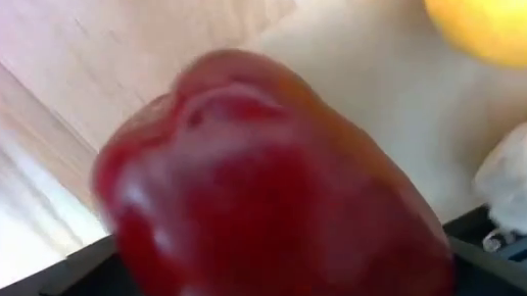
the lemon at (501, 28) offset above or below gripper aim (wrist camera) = Up by 6.1 centimetres
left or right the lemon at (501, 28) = Right
